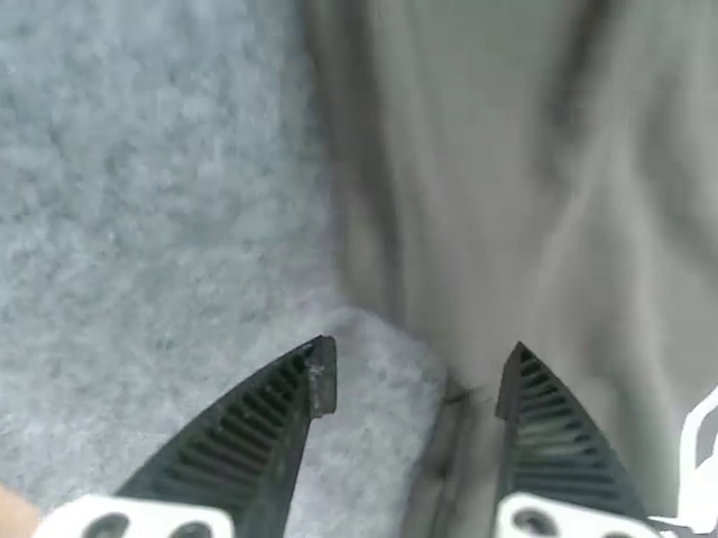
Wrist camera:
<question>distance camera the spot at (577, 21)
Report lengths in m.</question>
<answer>0.135</answer>
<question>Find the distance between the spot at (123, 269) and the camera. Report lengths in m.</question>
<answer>0.136</answer>
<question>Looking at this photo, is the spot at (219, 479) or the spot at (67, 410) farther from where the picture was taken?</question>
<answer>spot at (67, 410)</answer>
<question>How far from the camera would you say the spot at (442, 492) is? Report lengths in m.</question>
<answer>0.181</answer>
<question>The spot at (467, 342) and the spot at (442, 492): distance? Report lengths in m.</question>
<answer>0.059</answer>
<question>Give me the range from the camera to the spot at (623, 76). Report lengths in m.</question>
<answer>0.143</answer>
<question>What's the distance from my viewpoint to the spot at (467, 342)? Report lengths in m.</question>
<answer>0.164</answer>
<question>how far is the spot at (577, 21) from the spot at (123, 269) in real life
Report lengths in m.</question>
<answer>0.138</answer>
